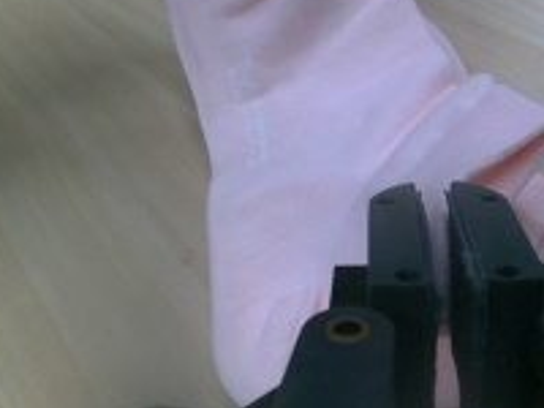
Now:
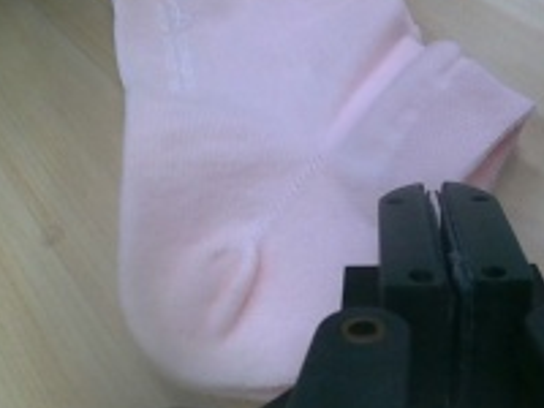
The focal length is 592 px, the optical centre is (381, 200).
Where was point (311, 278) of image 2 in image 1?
hidden
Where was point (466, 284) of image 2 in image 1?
on the gripper
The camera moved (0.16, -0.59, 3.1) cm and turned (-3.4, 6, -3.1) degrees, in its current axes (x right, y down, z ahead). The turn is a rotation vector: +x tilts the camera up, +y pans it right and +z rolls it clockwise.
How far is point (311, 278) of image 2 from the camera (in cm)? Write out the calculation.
Same point in image 1: hidden, so can't triangulate
Estimated depth ≈ 11.9 cm
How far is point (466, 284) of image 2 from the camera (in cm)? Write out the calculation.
Same point in image 1: it moves with the camera, so can't triangulate
Estimated depth ≈ 7.9 cm
